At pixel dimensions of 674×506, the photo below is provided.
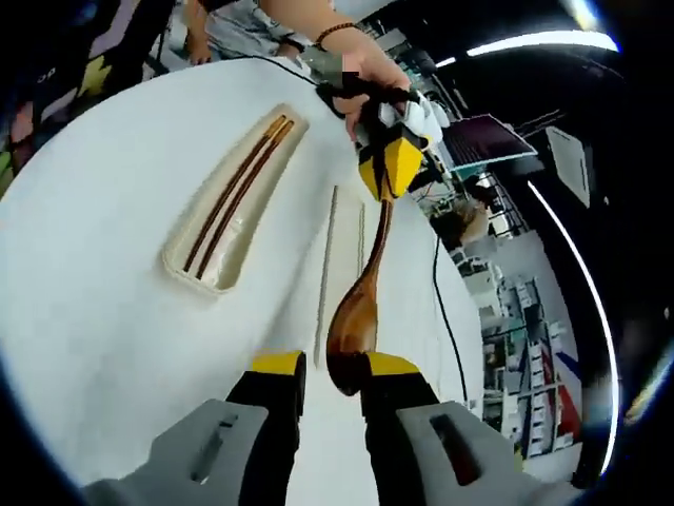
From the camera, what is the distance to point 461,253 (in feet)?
6.30

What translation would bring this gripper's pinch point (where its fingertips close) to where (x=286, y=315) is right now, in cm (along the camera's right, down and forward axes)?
(-5.0, -0.4, 4.5)

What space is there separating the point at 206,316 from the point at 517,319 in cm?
412.2

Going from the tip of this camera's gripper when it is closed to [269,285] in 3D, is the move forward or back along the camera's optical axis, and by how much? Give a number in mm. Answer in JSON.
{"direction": "forward", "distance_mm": 42}

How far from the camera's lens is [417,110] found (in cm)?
16.1

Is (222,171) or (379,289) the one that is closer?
(222,171)

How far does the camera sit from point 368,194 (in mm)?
355

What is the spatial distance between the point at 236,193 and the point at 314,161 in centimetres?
13.4

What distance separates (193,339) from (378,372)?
4.40 inches

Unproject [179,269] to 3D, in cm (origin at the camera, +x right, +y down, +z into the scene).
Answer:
(-10.1, 1.1, 11.9)

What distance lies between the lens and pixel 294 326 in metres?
0.17

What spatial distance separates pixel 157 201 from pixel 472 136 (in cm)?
68.6

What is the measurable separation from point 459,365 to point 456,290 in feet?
1.11

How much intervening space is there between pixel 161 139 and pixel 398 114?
0.22m

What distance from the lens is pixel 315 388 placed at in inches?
6.39

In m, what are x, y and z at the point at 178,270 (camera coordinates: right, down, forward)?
(-0.100, 0.012, 0.116)

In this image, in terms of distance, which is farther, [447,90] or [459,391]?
[447,90]

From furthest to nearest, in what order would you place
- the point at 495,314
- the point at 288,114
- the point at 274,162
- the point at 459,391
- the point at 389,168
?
the point at 495,314 > the point at 459,391 > the point at 288,114 > the point at 274,162 > the point at 389,168

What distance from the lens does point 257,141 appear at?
0.21 m

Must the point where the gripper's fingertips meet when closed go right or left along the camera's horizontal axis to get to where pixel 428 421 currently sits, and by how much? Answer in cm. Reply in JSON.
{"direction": "right", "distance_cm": 1.7}

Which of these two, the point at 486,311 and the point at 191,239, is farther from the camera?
the point at 486,311

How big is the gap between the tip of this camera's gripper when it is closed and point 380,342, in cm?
13.8

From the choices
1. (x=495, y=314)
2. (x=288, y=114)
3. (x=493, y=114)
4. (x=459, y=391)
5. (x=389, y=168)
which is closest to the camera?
(x=389, y=168)

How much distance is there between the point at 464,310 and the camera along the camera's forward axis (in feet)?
2.06

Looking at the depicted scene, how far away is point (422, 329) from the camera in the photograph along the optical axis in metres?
0.34

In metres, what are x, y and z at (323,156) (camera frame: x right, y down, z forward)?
(-0.016, -0.136, 0.296)

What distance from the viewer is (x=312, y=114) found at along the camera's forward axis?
318 mm
